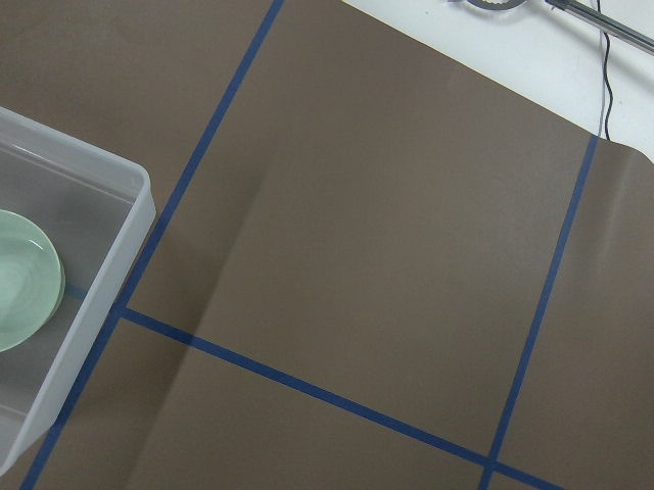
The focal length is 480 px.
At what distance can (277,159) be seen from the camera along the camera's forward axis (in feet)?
1.610

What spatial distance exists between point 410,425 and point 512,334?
5.83 inches

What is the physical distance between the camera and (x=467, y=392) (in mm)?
493

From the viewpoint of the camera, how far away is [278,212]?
1.584ft

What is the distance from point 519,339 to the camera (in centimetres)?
51.3

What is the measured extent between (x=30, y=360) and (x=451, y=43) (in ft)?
2.066

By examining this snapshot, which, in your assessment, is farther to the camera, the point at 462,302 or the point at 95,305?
the point at 462,302

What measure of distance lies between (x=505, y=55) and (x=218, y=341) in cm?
55.5

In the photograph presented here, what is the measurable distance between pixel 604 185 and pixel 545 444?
30.5 centimetres

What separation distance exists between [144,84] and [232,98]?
0.087 metres

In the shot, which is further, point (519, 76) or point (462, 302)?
point (519, 76)

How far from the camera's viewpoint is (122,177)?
1.315ft

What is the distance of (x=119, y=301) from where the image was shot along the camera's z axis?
44.2 cm

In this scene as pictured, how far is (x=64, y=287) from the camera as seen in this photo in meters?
0.432

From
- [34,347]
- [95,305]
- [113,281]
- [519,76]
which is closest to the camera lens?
[95,305]

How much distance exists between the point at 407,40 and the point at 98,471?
53.7 centimetres

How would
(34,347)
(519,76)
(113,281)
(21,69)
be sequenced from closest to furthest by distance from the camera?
(113,281), (34,347), (21,69), (519,76)

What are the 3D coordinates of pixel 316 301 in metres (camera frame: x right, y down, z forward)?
(-0.011, 0.054, 0.477)

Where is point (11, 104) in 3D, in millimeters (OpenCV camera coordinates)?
(-300, -136, 449)

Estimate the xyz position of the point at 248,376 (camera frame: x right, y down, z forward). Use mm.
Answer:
(-75, 123, 454)

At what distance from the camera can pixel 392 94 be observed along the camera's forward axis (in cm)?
52.6

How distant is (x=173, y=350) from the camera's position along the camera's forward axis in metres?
0.445

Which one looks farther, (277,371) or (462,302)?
(462,302)
